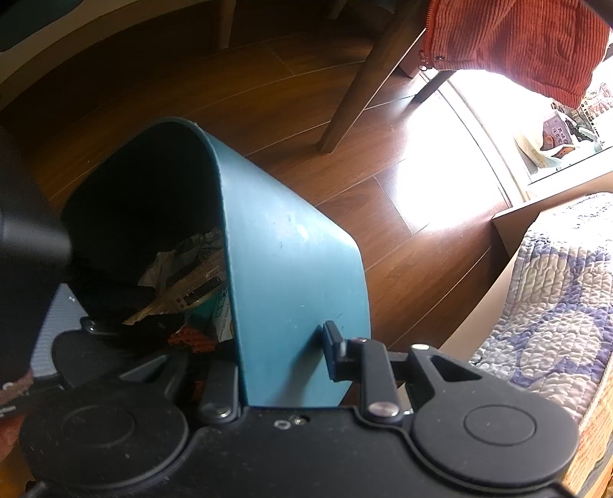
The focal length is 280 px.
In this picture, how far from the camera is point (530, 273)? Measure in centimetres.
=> 17.6cm
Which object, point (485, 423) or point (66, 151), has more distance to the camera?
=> point (66, 151)
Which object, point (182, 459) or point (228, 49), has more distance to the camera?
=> point (228, 49)
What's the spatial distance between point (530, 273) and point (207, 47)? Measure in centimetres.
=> 71.8cm
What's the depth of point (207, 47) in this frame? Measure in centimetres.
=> 48.6cm
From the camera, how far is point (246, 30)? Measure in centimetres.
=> 51.9cm
